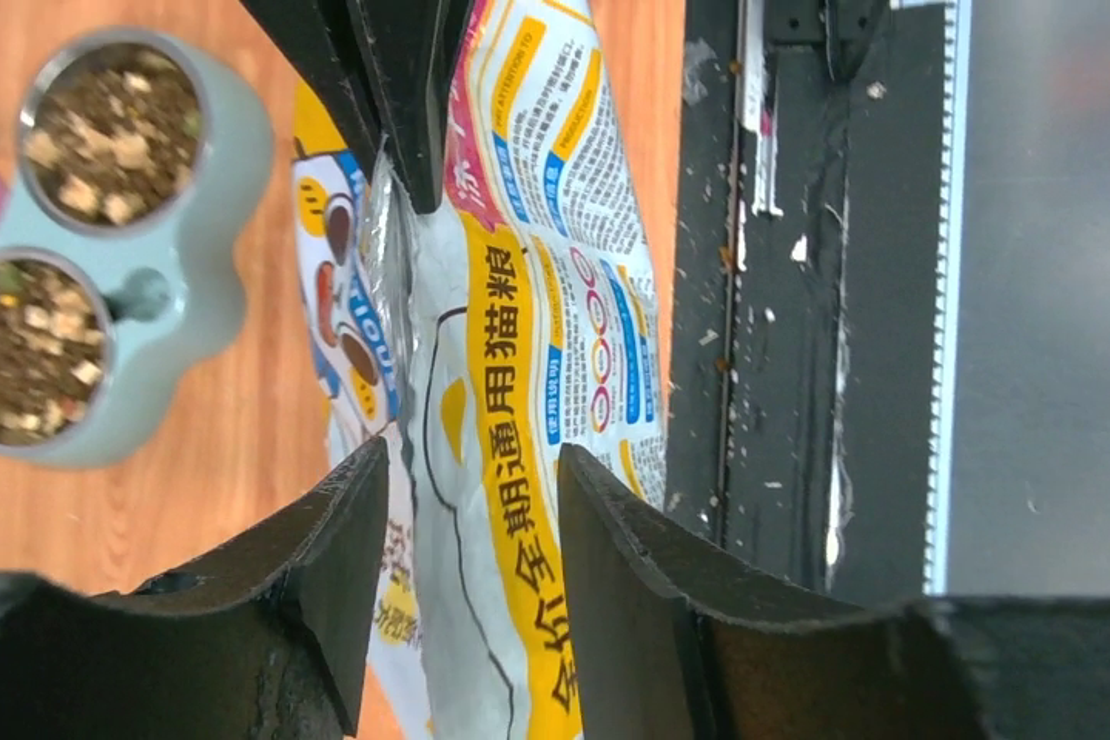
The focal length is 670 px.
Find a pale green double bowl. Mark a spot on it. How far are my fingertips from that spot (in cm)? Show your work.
Where the fingertips would meet: at (473, 454), depth ≈ 14.9 cm
Pale green double bowl: at (184, 293), depth ≈ 40.9 cm
Forward = object depth − fingertip depth = 40.9 − 14.9 = 26.0 cm
Right of the fingertips ≈ -18.1 cm
Down from the fingertips ≈ -6.9 cm
Total distance = √(forward² + right² + down²) = √(26.0² + (-18.1)² + (-6.9)²) = 32.4 cm
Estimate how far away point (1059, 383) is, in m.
0.390
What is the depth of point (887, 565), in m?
0.400
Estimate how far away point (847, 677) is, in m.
0.039
